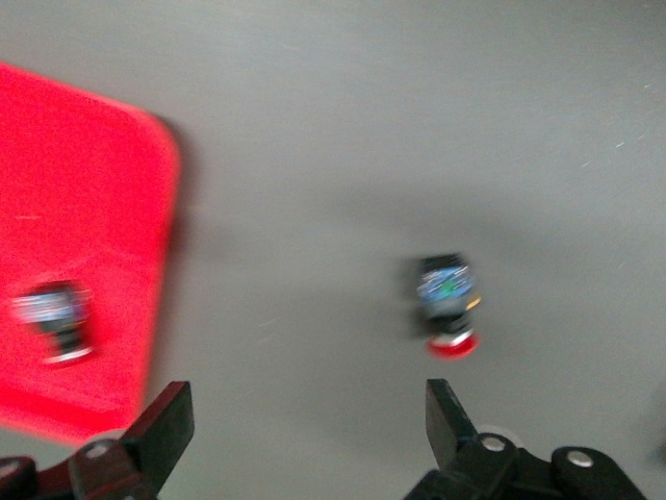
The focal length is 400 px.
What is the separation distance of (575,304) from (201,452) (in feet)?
1.317

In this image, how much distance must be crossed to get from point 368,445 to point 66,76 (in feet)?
1.383

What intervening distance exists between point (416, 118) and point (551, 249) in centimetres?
15.2

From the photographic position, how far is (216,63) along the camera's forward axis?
289mm

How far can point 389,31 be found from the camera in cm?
27.5

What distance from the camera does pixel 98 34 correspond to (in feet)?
0.944

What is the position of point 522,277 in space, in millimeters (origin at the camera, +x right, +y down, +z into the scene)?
(155, 19, 334)

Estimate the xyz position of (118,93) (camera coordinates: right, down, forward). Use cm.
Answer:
(-16.4, -12.1, 30.1)

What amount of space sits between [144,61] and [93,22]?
0.042 meters

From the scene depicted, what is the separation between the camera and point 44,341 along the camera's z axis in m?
0.393

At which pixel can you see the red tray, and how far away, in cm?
[84,188], 33.1 cm

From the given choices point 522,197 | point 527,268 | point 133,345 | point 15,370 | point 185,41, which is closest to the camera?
point 185,41

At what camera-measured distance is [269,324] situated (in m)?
0.368

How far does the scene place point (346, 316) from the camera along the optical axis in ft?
1.180

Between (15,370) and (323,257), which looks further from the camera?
(15,370)

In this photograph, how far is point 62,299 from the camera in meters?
0.345

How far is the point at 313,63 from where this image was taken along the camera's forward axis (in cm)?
28.5

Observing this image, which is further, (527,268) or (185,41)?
(527,268)
